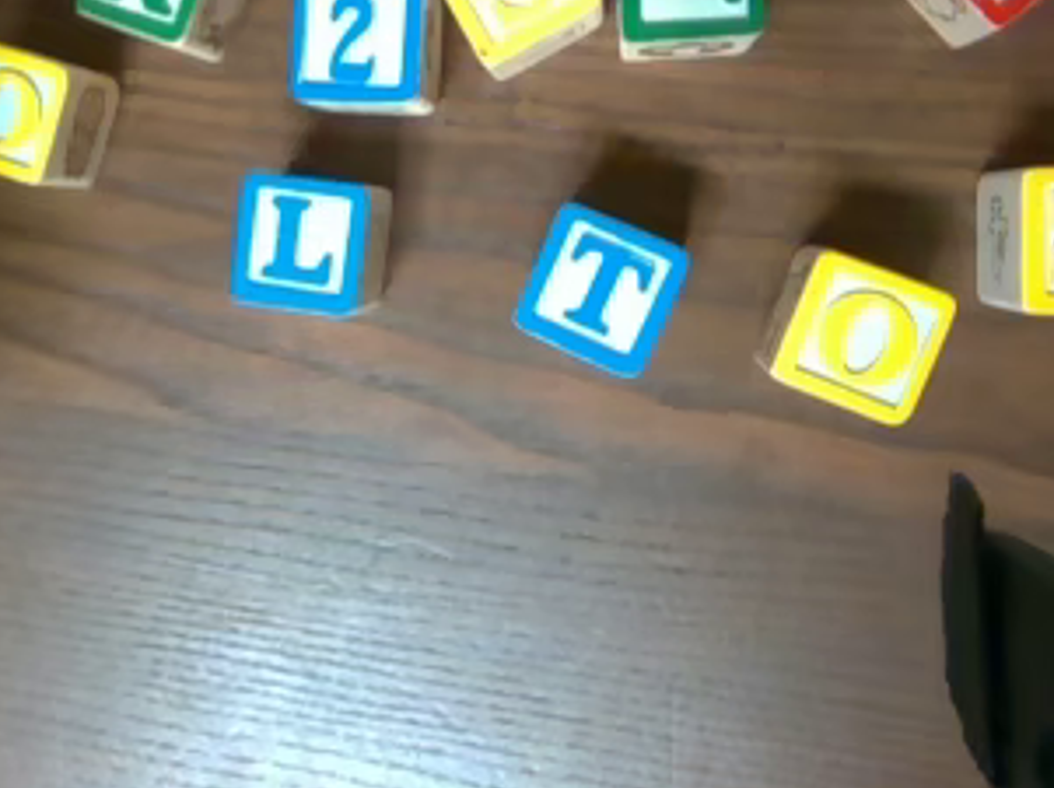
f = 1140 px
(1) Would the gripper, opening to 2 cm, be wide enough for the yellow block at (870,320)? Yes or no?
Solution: no
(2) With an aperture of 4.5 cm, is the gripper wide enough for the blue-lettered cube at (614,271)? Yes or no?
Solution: yes
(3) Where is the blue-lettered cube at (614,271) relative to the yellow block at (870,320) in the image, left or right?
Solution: left
